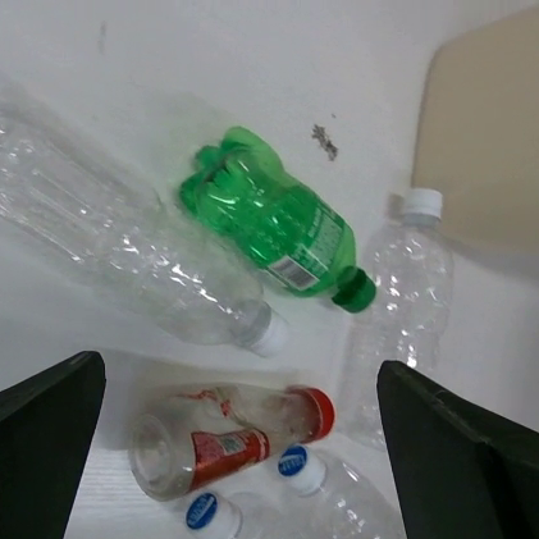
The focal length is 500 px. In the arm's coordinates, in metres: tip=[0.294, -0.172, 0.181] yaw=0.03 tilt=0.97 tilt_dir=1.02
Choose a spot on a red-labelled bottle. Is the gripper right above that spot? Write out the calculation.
Red-labelled bottle: pixel (220, 442)
Where the gripper would land: (61, 312)
Offset right in the image: about 0.066 m
Offset up in the image: about -0.071 m
Image right, in the arm's axes = (cos(yaw), sin(yaw)) = (cos(0.03), sin(0.03)) = (1.000, 0.030)
Image up, in the arm's axes = (-sin(yaw), cos(yaw)) = (-0.030, 1.000)
Move = offset right * image right + offset up * image up = 0.066 * (1.000, 0.030) + (-0.071) * (-0.030, 1.000) = (0.068, -0.069) m
Target = tip + move = (0.294, -0.172) + (0.068, -0.069) = (0.362, -0.241) m
Distance to move = sqrt(0.068^2 + (-0.069)^2) = 0.097 m
Lined up (within 0.02 m)? 0.097 >= 0.02, so no
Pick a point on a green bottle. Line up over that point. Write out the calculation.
Green bottle: pixel (272, 231)
Where the gripper would land: (61, 312)
Offset right in the image: about 0.105 m
Offset up in the image: about 0.047 m
Image right, in the arm's axes = (cos(yaw), sin(yaw)) = (cos(0.03), sin(0.03)) = (1.000, 0.030)
Image up, in the arm's axes = (-sin(yaw), cos(yaw)) = (-0.030, 1.000)
Move = offset right * image right + offset up * image up = 0.105 * (1.000, 0.030) + 0.047 * (-0.030, 1.000) = (0.104, 0.050) m
Target = tip + move = (0.294, -0.172) + (0.104, 0.050) = (0.398, -0.122) m
Distance to move = sqrt(0.104^2 + 0.050^2) = 0.115 m
Lined up before moving (within 0.02 m)? 0.115 >= 0.02, so no
